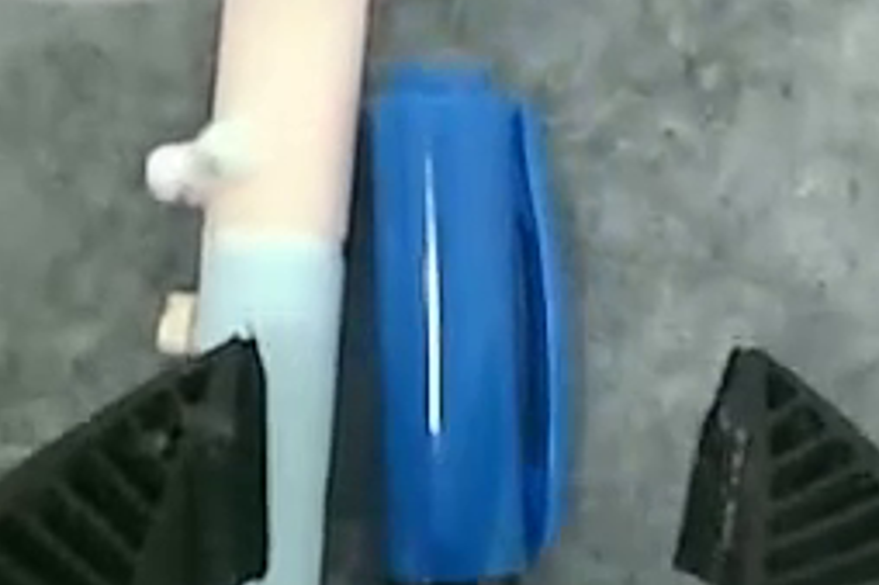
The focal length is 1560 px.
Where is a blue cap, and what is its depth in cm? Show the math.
Position in the image: (472, 302)
Opposite edges: (459, 68), (482, 580)
Size in pixels = √((482 − 459)² + (580 − 68)²) = 513 px
Real size ≈ 4.2 cm
Distance from the camera = focal length × real size / size in pixels = 1560 × 4.2 / 513 = 12.8 cm
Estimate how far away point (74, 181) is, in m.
0.13
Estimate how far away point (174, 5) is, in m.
0.14
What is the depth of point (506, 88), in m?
0.14
